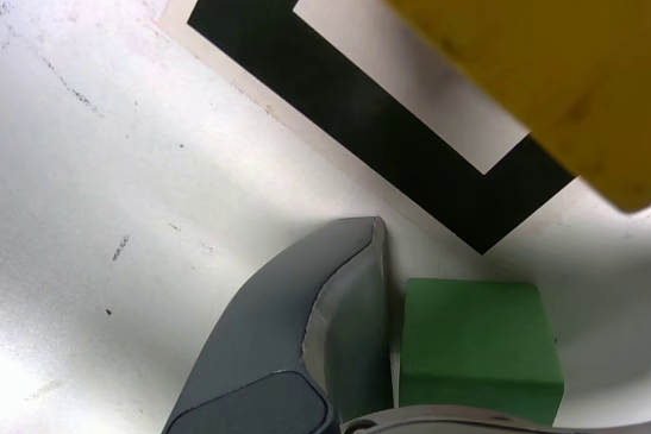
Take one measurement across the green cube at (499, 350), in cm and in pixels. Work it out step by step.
Real span ≈ 3.9 cm
Endpoints: (401, 344), (557, 355)
Span in pixels = √((557 - 401)² + (355 - 344)²) = 156 px
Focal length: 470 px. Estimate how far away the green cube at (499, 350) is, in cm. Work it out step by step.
Distance from the camera = focal length · real span / span in pixels = 470 · 3.9 / 156 = 11.8 cm
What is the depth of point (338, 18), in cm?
10.4
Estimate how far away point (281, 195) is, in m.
0.13
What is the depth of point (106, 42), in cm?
11.1
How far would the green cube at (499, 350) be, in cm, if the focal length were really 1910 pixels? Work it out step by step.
Distance from the camera = focal length · real span / span in pixels = 1910 · 3.9 / 156 = 47.8 cm
